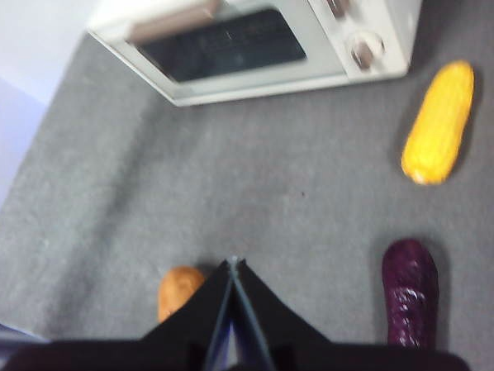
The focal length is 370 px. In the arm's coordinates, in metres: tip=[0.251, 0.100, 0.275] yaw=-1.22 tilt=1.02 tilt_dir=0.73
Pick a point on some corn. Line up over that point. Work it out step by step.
Corn: at (430, 152)
Going straight down, the gripper lands at: (390, 361)
Gap right in the picture ≈ 0.078 m
Gap up in the picture ≈ 0.165 m
Picture right, in the arm's axes = (cos(yaw), sin(yaw)) = (cos(-1.22), sin(-1.22)) = (0.344, -0.939)
Picture up, in the arm's axes = (-sin(yaw), cos(yaw)) = (0.939, 0.344)
Move = gap right × picture right + gap up × picture up = 0.078 × (0.344, -0.939) + 0.165 × (0.939, 0.344) = (0.182, -0.016) m
Goal = tip + move = (0.251, 0.100) + (0.182, -0.016) = (0.433, 0.084) m
Distance to move = √(0.182² + (-0.016)²) = 0.183 m
Lined up to begin with (within 0.02 m)? 0.183 ≥ 0.02, so no
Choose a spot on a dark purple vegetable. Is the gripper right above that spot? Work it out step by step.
Dark purple vegetable: at (410, 283)
Going straight down, the gripper lands at: (390, 361)
Gap right in the picture ≈ 0.035 m
Gap up in the picture ≈ 0.051 m
Picture right, in the arm's axes = (cos(yaw), sin(yaw)) = (cos(-1.22), sin(-1.22)) = (0.344, -0.939)
Picture up, in the arm's axes = (-sin(yaw), cos(yaw)) = (0.939, 0.344)
Move = gap right × picture right + gap up × picture up = 0.035 × (0.344, -0.939) + 0.051 × (0.939, 0.344) = (0.060, -0.015) m
Goal = tip + move = (0.251, 0.100) + (0.060, -0.015) = (0.311, 0.085) m
Distance to move = √(0.060² + (-0.015)²) = 0.062 m
Lined up (within 0.02 m)? 0.062 ≥ 0.02, so no
